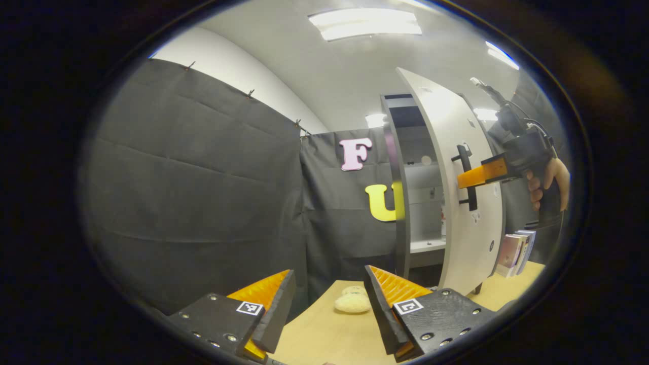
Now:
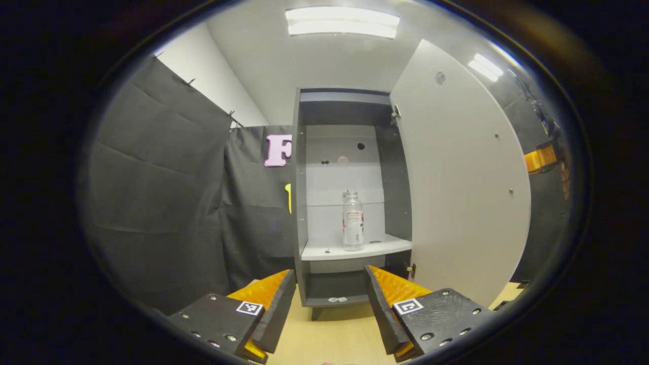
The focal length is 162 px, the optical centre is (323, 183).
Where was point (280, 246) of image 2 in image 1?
[362, 246]
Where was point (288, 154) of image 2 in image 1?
[363, 157]
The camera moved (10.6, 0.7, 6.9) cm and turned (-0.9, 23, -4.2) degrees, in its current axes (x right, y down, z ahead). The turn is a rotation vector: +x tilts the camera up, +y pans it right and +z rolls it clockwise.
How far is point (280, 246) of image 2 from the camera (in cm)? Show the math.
Same point in image 1: (362, 246)
Lens distortion: too large to triangulate
Estimated depth ≈ 100.6 cm
